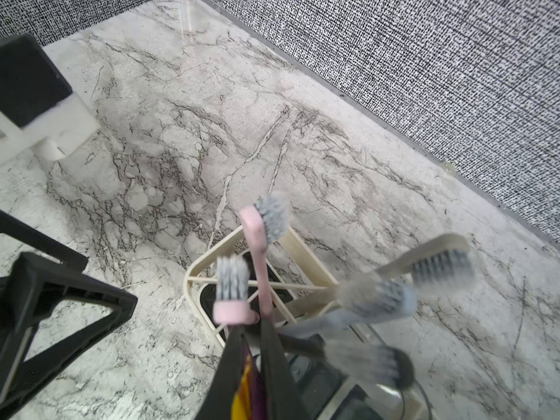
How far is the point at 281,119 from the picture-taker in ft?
1.234

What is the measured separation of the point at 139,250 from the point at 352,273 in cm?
24.8

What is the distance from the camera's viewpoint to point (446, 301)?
0.311 meters

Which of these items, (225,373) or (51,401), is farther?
(51,401)

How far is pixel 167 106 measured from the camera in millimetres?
332

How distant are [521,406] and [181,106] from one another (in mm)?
524

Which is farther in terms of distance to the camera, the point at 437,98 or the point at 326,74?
the point at 326,74

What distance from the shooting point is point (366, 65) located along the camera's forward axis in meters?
0.387

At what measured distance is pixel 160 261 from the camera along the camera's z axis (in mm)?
243

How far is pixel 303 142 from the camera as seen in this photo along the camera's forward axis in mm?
366

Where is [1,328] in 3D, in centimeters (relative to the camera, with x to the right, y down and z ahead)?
(-10.2, 4.1, 7.5)

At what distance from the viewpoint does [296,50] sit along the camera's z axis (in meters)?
0.432

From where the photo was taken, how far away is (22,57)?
0.273 ft

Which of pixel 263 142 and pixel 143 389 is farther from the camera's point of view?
pixel 263 142

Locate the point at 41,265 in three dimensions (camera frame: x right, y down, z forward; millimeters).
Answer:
(-97, 21, 85)

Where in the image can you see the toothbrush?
(230,291)

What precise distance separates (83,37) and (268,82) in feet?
1.039
